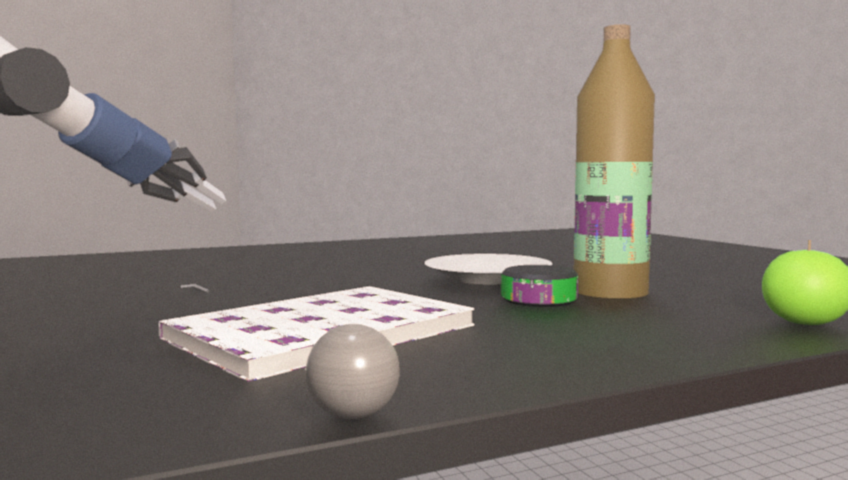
The span of the ball from edge to edge is 0.054 metres.
In this photo, of the book and the bottle, the one closer to the camera is the book.
Comparing the ball and the can, the smaller distance from the camera belongs to the ball.
